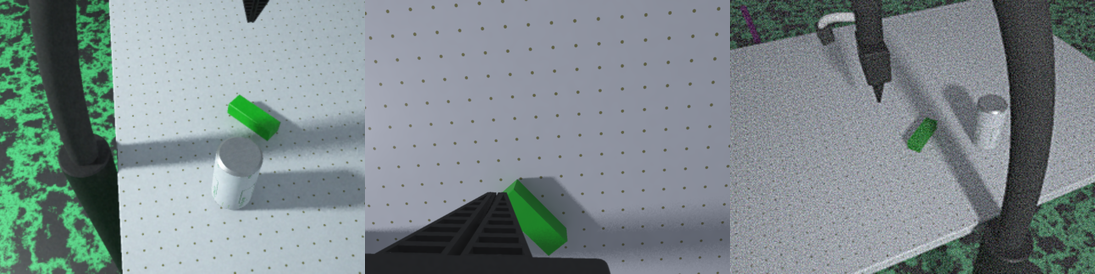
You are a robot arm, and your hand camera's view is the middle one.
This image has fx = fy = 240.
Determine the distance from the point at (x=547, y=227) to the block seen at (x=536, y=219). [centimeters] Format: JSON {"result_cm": 1.7}
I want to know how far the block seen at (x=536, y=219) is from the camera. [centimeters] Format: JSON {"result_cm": 28.8}
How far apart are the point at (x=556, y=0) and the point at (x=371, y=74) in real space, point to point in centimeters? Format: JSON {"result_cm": 23.3}
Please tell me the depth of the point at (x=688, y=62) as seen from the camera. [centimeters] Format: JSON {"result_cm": 27.3}
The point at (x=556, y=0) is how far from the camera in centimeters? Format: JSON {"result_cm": 26.2}
